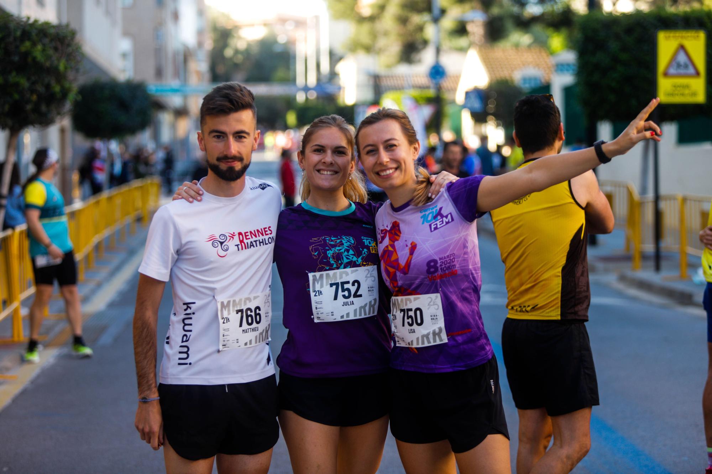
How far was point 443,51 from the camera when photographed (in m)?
56.7

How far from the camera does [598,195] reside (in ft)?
12.5

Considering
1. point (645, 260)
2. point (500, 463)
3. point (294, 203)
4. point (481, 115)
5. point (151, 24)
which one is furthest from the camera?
point (151, 24)

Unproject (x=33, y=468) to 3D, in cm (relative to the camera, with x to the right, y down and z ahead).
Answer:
(-202, 146, 516)

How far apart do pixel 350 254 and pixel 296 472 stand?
93 cm

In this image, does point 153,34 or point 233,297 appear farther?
point 153,34

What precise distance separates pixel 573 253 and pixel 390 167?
1009 mm

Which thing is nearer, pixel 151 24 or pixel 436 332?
pixel 436 332

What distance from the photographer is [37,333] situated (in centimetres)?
800

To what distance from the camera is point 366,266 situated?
3.49 meters

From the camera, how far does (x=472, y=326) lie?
3.37m

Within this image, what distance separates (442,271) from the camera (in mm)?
3328

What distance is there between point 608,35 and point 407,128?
11.6 metres

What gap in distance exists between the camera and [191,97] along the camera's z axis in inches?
2982

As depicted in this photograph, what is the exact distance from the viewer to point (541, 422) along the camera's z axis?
153 inches

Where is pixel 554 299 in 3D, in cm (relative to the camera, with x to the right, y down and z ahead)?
(91, 29, 378)

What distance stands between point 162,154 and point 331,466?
37990mm

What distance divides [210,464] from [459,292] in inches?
47.7

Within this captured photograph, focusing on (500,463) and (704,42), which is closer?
(500,463)

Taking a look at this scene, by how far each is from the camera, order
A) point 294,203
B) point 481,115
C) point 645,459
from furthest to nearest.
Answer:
point 481,115 → point 294,203 → point 645,459

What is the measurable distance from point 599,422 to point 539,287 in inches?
99.2

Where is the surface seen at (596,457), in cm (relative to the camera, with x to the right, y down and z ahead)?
(152, 139, 521)

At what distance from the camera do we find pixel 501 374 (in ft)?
23.7
